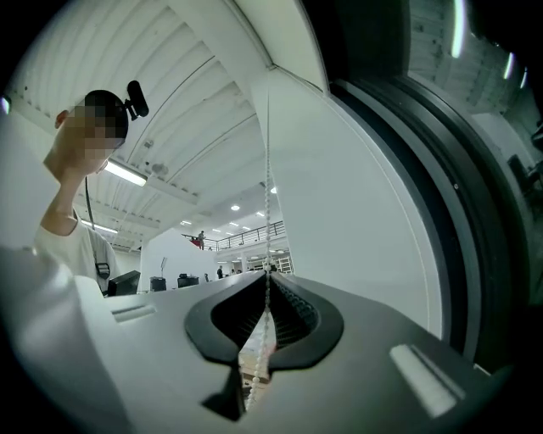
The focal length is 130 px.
[request] Tell me which of the spot at <178, 200> and the spot at <199, 103> sits nearer to the lens. Reply in plain English.
[reply] The spot at <199, 103> is nearer the lens.
[request] Need the closer of the spot at <159, 262> and the spot at <211, 132> to the camera. Reply in plain English.
[reply] The closer one is the spot at <211, 132>.
[request] Of the spot at <239, 129> and the spot at <206, 169>, which sits deeper in the scene? Reply in plain English.
[reply] The spot at <206, 169>.
[request] camera to the spot at <176, 176> distance pls
Reply in plain English.
[reply] It's about 5.6 ft away.
[request] how far is it the spot at <159, 262> to the spot at <206, 169>
Reply in plain English.
[reply] I get 12.7 ft.
[request] What distance is there between the spot at <199, 103> and the spot at <239, 129>? Reply in plain English.
[reply] ~1.7 ft
